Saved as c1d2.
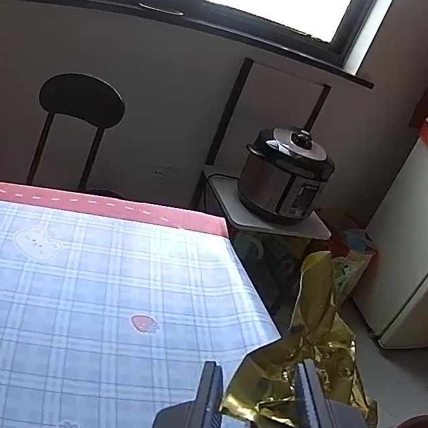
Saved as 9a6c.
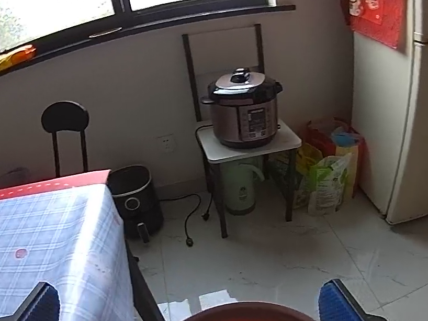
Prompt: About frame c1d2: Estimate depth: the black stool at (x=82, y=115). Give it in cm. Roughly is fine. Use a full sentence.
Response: In camera coordinates, the black stool at (x=82, y=115) has a depth of 90 cm.

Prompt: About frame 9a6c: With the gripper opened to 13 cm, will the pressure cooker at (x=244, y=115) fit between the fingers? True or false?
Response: False.

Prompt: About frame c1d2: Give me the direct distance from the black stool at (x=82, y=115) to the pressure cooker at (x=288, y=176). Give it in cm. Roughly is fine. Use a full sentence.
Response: The black stool at (x=82, y=115) and the pressure cooker at (x=288, y=176) sit about 63 cm from each other.

